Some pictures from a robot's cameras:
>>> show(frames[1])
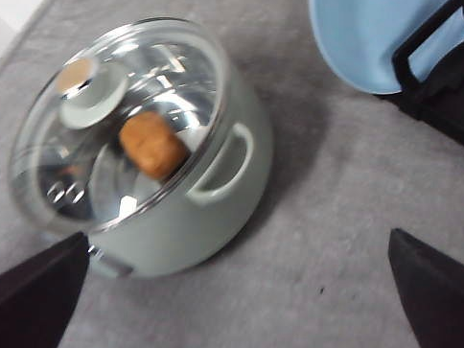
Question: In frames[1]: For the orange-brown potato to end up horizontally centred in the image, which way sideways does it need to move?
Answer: right

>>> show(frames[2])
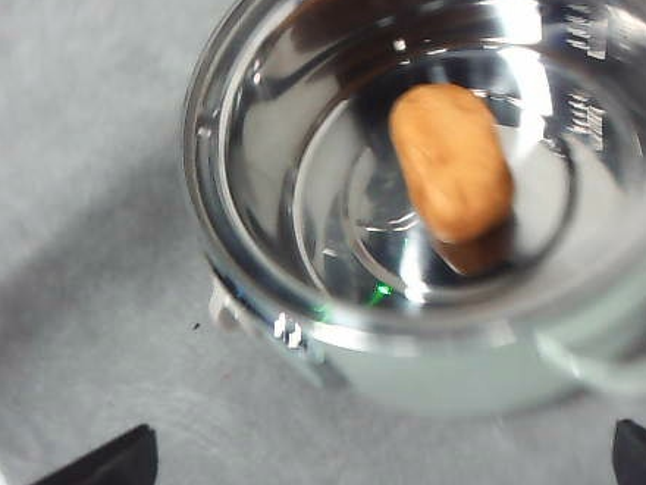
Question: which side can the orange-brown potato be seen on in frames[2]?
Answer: right

